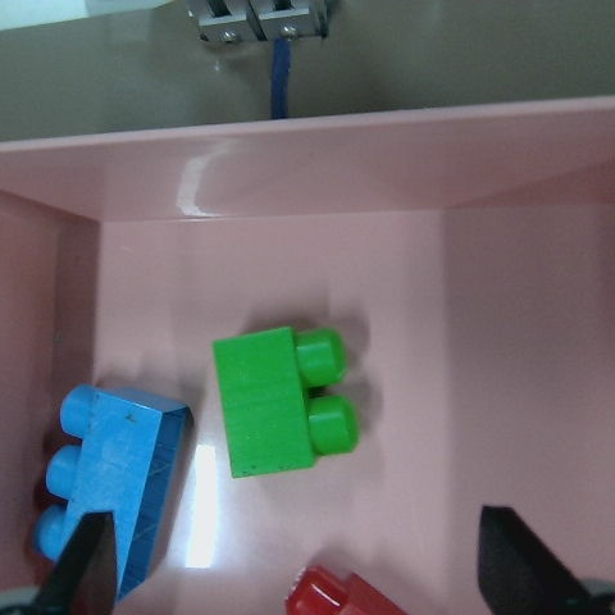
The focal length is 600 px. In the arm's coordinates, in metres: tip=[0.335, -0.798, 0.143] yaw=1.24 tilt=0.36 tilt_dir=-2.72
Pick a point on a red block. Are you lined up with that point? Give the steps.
Red block: pixel (319, 592)
Spot straight below the gripper: (346, 462)
Offset right in the picture ~ -0.012 m
Offset up in the picture ~ -0.054 m
Picture right, in the arm's axes = (cos(yaw), sin(yaw)) = (cos(1.24), sin(1.24)) = (0.325, 0.946)
Picture up, in the arm's axes = (-sin(yaw), cos(yaw)) = (-0.946, 0.325)
Move = offset right * picture right + offset up * picture up = -0.012 * (0.325, 0.946) + (-0.054) * (-0.946, 0.325) = (0.047, -0.029) m
Goal = tip + move = (0.335, -0.798) + (0.047, -0.029) = (0.382, -0.827) m
Length of the move = sqrt(0.047**2 + (-0.029)**2) = 0.055 m
Lined up (within 0.02 m)? 0.055 >= 0.02, so no
